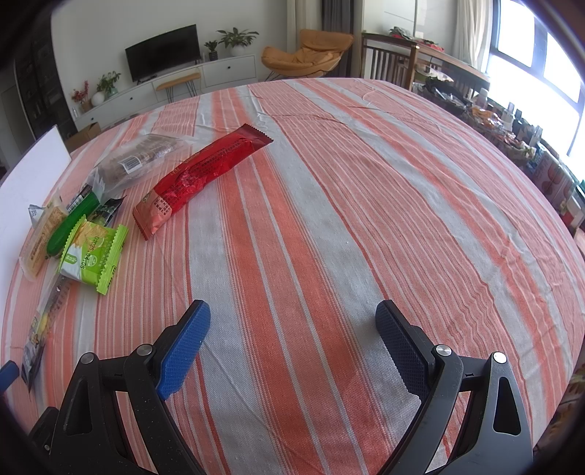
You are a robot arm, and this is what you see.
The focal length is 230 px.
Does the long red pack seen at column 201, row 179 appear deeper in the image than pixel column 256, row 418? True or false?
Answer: True
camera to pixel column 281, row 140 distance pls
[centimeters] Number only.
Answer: 22.3
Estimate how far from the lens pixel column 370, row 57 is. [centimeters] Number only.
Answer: 147.5
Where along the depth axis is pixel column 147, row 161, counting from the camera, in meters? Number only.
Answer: 0.186
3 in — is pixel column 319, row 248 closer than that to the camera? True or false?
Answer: False
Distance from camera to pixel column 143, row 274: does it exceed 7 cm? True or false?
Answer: True
